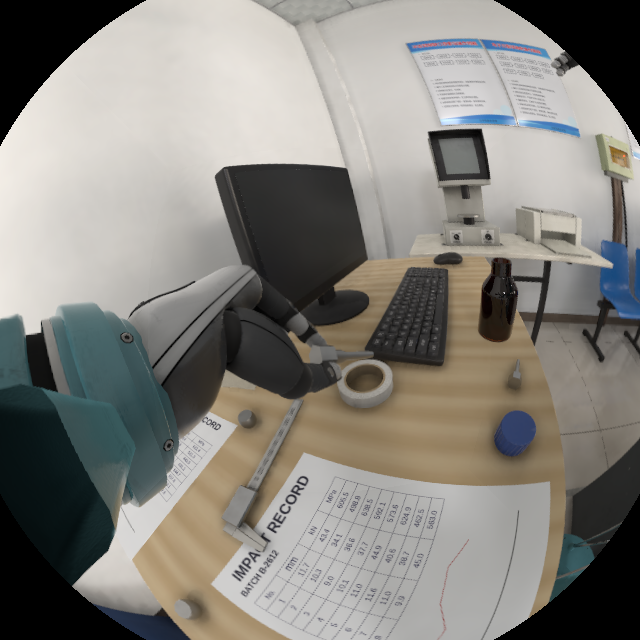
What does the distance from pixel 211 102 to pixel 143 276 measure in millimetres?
663

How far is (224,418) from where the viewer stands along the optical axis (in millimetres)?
314

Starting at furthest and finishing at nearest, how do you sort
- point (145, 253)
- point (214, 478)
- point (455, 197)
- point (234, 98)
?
point (455, 197) > point (234, 98) > point (145, 253) > point (214, 478)

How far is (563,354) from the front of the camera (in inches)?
32.47

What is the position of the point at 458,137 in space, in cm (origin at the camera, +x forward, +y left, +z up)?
(60.5, -62.9, 82.8)

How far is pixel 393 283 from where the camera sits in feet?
2.062

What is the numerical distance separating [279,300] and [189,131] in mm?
723

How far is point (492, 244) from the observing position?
754mm

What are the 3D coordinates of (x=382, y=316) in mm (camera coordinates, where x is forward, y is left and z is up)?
(440, -129, 7)

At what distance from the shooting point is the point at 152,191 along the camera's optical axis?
0.377 m

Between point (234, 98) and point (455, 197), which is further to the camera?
point (455, 197)

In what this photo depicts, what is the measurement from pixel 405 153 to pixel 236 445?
1.766 metres

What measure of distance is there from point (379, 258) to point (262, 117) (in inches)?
49.42

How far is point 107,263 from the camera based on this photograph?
31.4 cm

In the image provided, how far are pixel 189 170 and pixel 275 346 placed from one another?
2.219ft

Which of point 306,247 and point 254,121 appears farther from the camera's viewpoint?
point 254,121

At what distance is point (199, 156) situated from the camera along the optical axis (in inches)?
18.34

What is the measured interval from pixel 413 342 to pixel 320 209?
355mm

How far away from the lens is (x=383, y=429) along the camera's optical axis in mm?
238

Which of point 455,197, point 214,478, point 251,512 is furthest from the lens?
point 455,197

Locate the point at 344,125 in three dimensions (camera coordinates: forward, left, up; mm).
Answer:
(1128, -175, 1391)

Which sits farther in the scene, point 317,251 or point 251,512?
point 317,251

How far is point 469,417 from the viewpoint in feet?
0.680
